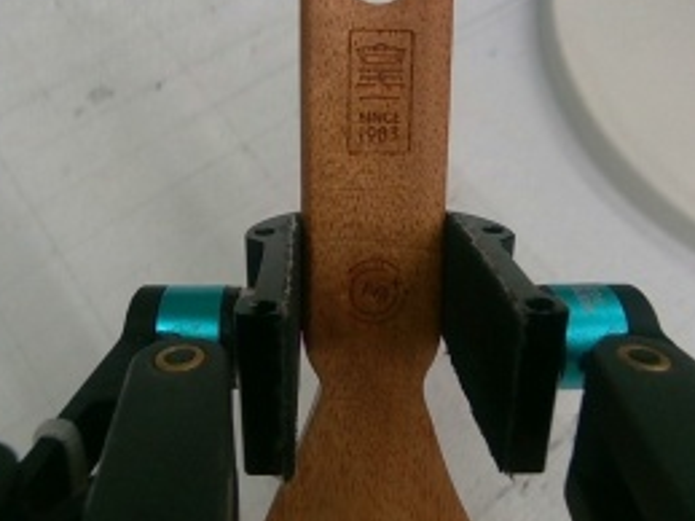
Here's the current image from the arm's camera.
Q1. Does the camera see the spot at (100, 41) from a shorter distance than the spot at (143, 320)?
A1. No

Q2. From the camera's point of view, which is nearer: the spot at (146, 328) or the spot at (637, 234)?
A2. spot at (146, 328)

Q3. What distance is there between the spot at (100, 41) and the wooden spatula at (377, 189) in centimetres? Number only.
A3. 17.2

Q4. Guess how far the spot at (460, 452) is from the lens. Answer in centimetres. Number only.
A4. 17.3

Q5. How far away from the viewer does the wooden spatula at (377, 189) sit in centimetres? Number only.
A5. 8.5

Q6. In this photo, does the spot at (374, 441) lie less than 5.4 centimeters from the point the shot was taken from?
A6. No

